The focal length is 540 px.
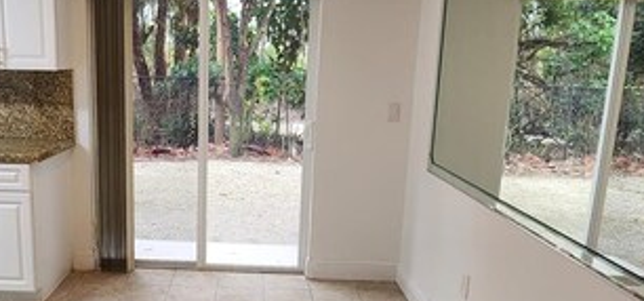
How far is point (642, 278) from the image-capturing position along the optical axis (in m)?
1.52

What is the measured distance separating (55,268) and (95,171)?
668 millimetres

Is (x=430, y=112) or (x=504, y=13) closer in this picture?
(x=504, y=13)

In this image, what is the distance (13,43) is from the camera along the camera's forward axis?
285 cm

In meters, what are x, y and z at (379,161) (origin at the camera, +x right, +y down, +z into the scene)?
(0.34, 0.07, 3.59)

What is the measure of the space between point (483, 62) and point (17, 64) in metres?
2.46

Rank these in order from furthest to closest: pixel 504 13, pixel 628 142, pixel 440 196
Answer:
pixel 440 196
pixel 504 13
pixel 628 142

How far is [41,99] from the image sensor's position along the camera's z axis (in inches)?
126

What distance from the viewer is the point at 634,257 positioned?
156 cm

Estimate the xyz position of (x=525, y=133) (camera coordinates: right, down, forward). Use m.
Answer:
(0.75, -0.06, 2.25)

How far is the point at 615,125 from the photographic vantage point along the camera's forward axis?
167cm

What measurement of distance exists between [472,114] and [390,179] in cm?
102

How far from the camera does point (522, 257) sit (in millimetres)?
2166

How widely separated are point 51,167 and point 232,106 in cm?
121

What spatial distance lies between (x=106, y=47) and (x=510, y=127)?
7.75ft

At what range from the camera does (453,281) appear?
2.82 metres

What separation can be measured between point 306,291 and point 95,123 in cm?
173

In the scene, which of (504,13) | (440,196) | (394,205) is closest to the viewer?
(504,13)

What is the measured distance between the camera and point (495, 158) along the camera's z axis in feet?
7.98

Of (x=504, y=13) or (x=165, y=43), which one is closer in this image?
(x=504, y=13)

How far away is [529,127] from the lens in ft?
7.29

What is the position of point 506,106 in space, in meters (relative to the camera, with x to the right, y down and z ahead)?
(0.73, -0.18, 2.40)

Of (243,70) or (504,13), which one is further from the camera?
(243,70)
